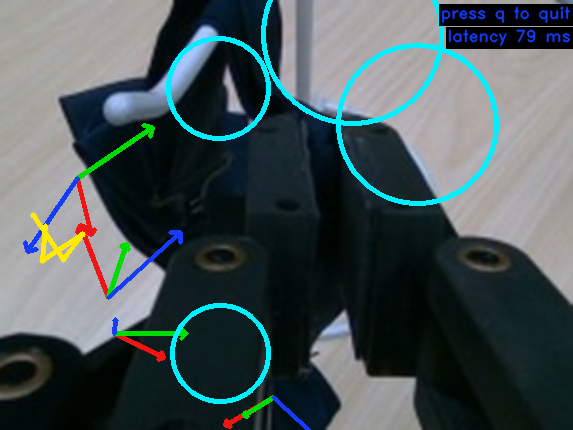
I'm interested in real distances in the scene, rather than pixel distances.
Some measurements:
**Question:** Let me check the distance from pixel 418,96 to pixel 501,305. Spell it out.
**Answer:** Thirty centimetres

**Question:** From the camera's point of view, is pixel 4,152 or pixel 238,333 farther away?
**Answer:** Pixel 4,152

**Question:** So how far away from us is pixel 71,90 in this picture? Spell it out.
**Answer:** Thirty-six centimetres

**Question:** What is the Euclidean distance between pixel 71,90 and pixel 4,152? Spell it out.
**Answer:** Five centimetres

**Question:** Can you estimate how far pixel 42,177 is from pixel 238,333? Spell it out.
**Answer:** Twenty-nine centimetres

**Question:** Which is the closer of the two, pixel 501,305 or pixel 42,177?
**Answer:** Pixel 501,305

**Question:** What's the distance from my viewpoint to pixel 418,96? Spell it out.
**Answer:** Thirty-six centimetres

